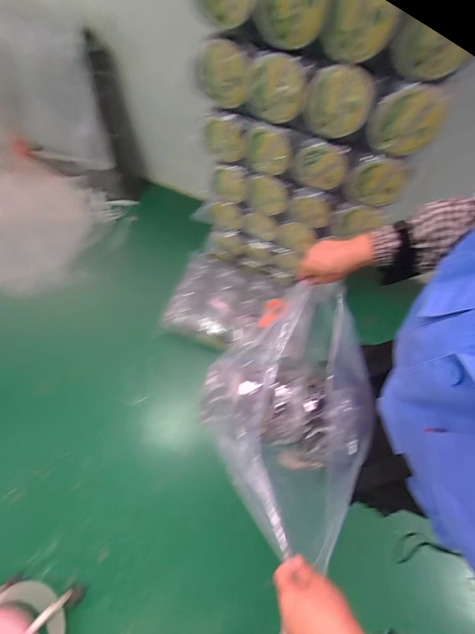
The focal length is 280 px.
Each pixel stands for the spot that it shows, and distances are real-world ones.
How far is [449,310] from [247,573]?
1.352m

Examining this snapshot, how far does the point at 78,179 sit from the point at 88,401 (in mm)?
1275

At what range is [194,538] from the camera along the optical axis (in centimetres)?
115.7

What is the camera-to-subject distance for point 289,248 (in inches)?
49.53

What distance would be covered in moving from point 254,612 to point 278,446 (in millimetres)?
915

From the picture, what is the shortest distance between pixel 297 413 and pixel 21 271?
68.69 inches

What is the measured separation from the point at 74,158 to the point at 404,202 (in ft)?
5.500

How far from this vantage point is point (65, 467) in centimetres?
124.9

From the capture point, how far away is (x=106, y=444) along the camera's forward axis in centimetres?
132.0

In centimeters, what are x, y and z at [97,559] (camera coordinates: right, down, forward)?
(-52.0, 90.1, 105.6)

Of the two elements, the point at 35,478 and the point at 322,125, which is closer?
the point at 322,125

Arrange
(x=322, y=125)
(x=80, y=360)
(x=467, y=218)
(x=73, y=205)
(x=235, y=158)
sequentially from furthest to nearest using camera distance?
(x=73, y=205), (x=80, y=360), (x=235, y=158), (x=322, y=125), (x=467, y=218)

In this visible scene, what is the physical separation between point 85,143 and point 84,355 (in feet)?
3.702

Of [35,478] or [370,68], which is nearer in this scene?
[370,68]

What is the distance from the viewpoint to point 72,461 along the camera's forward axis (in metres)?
1.267

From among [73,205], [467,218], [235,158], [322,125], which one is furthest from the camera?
[73,205]

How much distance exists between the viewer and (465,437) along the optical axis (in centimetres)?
22.3

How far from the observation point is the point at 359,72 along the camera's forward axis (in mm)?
665

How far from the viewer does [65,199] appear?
1648 mm

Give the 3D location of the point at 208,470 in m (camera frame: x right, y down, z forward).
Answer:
(-0.136, 0.715, 1.329)

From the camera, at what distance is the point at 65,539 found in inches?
42.56

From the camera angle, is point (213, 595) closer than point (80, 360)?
Yes

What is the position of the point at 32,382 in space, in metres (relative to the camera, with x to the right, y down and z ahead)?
(-0.963, 0.305, 1.334)
